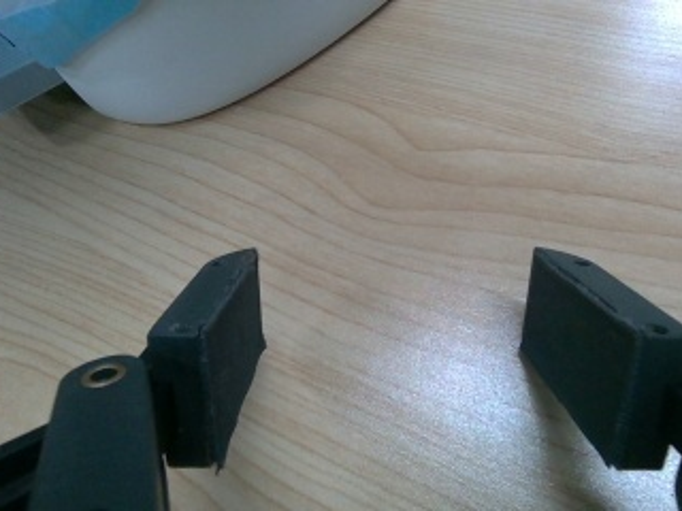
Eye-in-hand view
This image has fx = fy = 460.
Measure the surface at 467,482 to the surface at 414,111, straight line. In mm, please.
approx. 111 mm

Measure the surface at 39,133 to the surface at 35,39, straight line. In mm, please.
approx. 63 mm

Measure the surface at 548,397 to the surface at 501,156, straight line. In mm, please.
approx. 71 mm

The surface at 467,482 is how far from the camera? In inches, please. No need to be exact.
approx. 4 in

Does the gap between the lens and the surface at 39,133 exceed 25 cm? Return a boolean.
false

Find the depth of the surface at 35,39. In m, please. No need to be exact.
approx. 0.13 m

